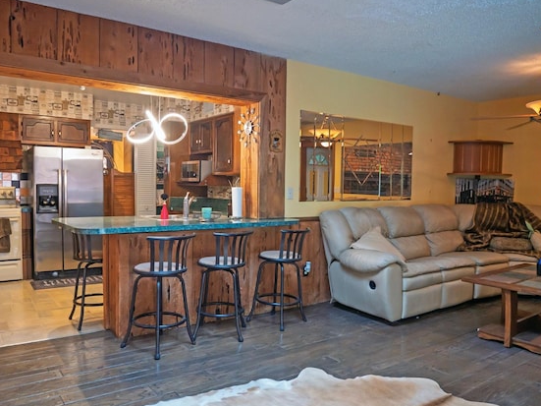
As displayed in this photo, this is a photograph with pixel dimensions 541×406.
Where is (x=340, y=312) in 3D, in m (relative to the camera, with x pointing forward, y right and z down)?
(4.47, 0.72, 1.13)

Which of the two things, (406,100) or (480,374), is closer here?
(480,374)

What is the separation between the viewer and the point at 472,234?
224 inches

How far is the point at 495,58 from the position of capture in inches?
173

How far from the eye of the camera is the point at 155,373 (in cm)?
288

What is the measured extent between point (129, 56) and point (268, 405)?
285cm

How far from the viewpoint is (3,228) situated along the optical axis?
5493 millimetres

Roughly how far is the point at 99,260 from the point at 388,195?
355 centimetres

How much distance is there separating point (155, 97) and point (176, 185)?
54.6 inches

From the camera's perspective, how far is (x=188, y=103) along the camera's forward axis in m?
6.66

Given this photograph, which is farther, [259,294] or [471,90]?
[471,90]

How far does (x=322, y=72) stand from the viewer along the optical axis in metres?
4.84

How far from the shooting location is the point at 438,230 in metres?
5.45

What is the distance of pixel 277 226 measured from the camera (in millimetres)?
4408

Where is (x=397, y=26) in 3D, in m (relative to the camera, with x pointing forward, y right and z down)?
(3.55, 1.03, -1.43)

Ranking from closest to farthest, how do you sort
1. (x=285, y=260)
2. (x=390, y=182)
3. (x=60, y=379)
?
(x=60, y=379)
(x=285, y=260)
(x=390, y=182)

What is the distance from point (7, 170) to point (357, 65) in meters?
4.81

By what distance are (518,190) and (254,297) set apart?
452 centimetres

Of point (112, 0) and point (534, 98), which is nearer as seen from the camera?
point (112, 0)

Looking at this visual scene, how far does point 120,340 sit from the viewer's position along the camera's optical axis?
3477 mm

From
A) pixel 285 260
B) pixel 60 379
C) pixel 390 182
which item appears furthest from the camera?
pixel 390 182

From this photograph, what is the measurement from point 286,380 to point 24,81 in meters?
5.16

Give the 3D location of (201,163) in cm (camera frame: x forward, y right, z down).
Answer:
(611, -97, -55)
